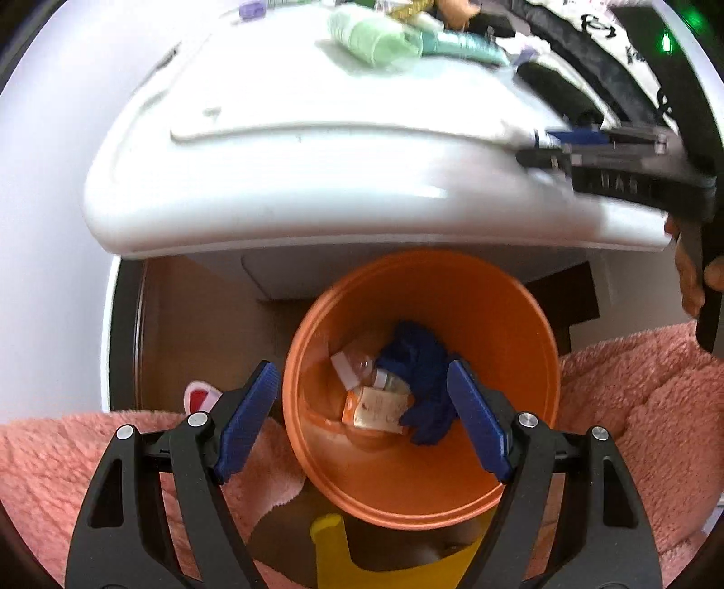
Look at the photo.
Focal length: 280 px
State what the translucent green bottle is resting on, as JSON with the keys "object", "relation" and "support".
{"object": "translucent green bottle", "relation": "on", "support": "white tabletop"}
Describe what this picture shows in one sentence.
A gripper's two blue-padded fingers reach toward a round orange bin with a few small items in it, below a cluttered white tabletop, while another black gripper is visible at the right.
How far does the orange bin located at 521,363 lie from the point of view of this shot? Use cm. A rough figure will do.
about 25 cm
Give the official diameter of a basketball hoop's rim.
18 inches (about 46 cm)
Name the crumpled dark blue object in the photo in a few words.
A piece of cloth
